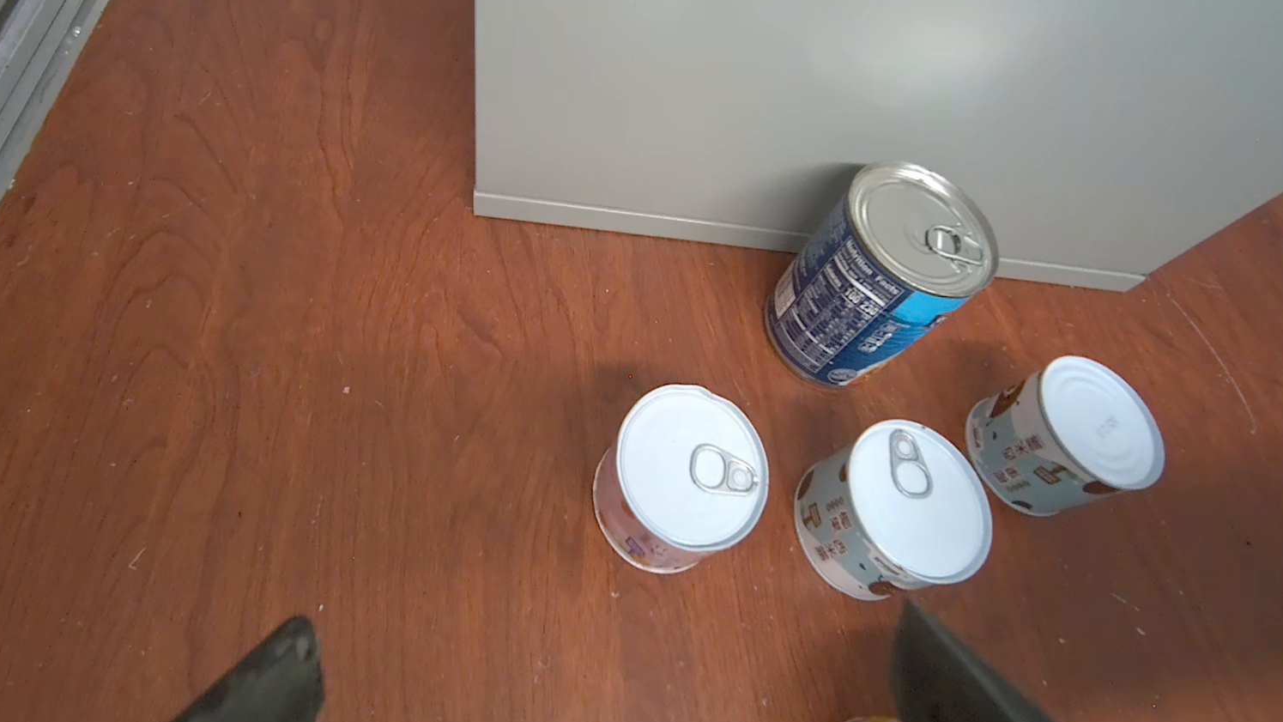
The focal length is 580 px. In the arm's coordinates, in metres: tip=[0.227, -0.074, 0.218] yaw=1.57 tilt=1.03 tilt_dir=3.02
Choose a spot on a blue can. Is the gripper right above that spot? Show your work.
Blue can: pixel (881, 282)
Spot straight below the gripper: (513, 678)
Gap right in the picture ≈ 0.170 m
Gap up in the picture ≈ 0.160 m
Picture right, in the arm's axes = (cos(yaw), sin(yaw)) = (cos(1.57), sin(1.57)) = (0.001, 1.000)
Picture up, in the arm's axes = (-sin(yaw), cos(yaw)) = (-1.000, 0.001)
Move = gap right × picture right + gap up × picture up = 0.170 × (0.001, 1.000) + 0.160 × (-1.000, 0.001) = (-0.160, 0.170) m
Goal = tip + move = (0.227, -0.074) + (-0.160, 0.170) = (0.067, 0.096) m
Length of the move = √((-0.160)² + 0.170²) = 0.233 m
Lined up (within 0.02 m)? 0.233 ≥ 0.02, so no
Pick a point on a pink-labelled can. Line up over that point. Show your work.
Pink-labelled can: pixel (690, 479)
Spot straight below the gripper: (513, 678)
Gap right in the picture ≈ 0.073 m
Gap up in the picture ≈ 0.073 m
Picture right, in the arm's axes = (cos(yaw), sin(yaw)) = (cos(1.57), sin(1.57)) = (0.001, 1.000)
Picture up, in the arm's axes = (-sin(yaw), cos(yaw)) = (-1.000, 0.001)
Move = gap right × picture right + gap up × picture up = 0.073 × (0.001, 1.000) + 0.073 × (-1.000, 0.001) = (-0.073, 0.073) m
Goal = tip + move = (0.227, -0.074) + (-0.073, 0.073) = (0.154, -0.001) m
Length of the move = √((-0.073)² + 0.073²) = 0.103 m
Already lined up (within 0.02 m)? 0.103 ≥ 0.02, so no
